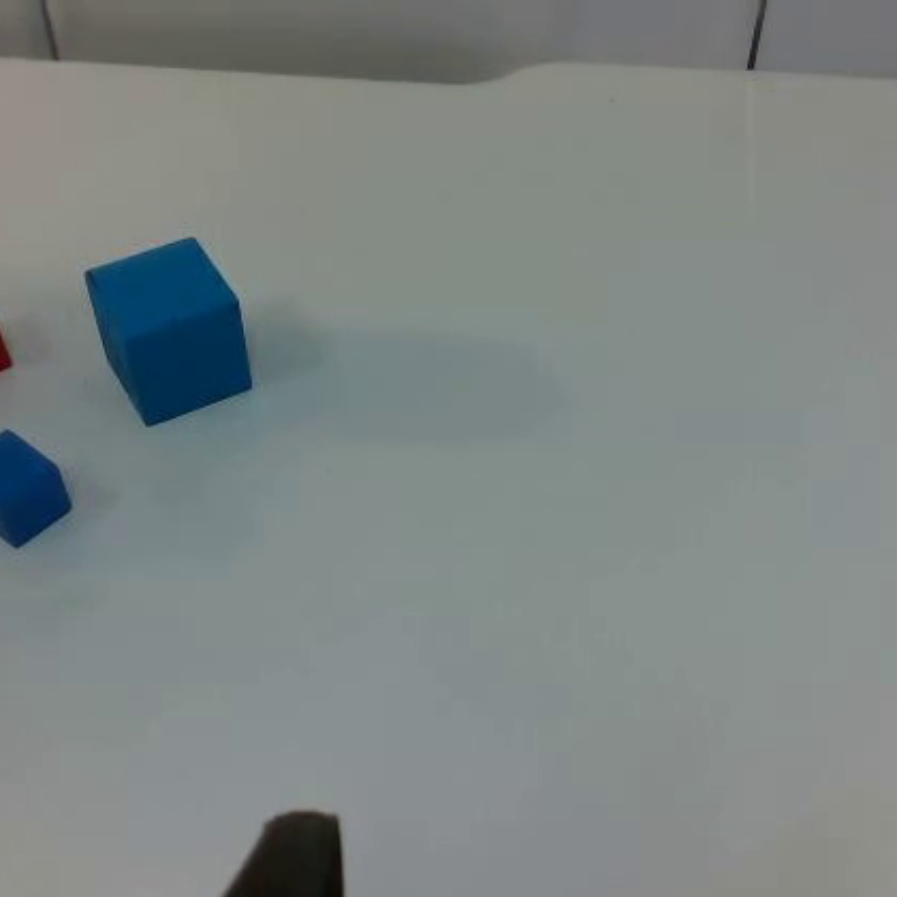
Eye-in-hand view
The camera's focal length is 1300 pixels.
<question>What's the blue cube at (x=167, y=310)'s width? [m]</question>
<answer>roughly 0.059 meters</answer>
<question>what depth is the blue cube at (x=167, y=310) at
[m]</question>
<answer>roughly 0.518 meters</answer>
